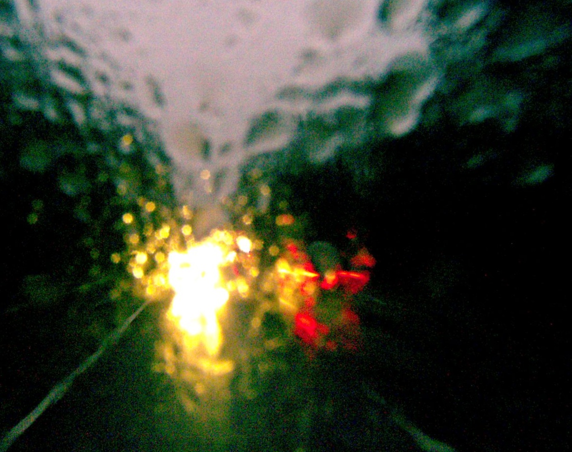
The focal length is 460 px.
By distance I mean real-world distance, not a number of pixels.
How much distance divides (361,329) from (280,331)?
1715 mm

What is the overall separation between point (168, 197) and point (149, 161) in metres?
17.9

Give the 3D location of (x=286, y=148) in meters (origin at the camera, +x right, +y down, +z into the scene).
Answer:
(-0.10, -10.80, 66.30)

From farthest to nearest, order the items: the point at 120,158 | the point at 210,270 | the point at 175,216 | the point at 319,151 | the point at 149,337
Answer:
the point at 175,216 → the point at 319,151 → the point at 120,158 → the point at 210,270 → the point at 149,337

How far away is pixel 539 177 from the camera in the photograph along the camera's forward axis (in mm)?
23946

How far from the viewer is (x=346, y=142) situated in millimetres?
69854

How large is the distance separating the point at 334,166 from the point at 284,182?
45.0 feet

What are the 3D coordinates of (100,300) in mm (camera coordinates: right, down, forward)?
(-6264, 2514, 14729)

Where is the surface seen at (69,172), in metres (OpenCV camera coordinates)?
(-18.35, -4.66, 37.08)

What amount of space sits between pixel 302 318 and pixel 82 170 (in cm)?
2983

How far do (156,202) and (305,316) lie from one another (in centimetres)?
6955

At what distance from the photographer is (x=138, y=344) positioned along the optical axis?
25.4 feet

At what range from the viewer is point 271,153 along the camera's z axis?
78.3 m

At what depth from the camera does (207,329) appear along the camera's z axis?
935 cm

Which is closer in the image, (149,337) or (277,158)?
(149,337)

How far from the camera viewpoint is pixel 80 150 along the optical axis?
37.4 meters

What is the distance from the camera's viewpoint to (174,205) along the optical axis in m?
72.7

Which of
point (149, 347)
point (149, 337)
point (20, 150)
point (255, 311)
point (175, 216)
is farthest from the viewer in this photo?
point (175, 216)

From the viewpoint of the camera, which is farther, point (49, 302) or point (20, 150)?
point (20, 150)

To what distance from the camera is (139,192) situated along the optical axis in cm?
6399

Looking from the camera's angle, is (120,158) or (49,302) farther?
(120,158)

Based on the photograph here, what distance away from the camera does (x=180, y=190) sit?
74416mm

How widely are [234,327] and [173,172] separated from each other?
57.4 meters
